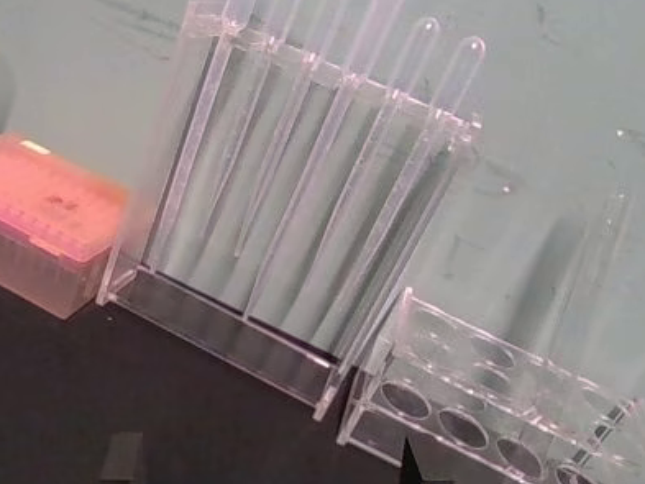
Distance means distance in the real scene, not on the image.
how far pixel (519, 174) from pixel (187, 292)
About 22 centimeters
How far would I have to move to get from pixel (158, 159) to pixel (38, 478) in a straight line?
About 21 centimeters
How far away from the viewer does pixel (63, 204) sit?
About 37 centimeters
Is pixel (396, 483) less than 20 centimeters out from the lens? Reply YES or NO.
NO
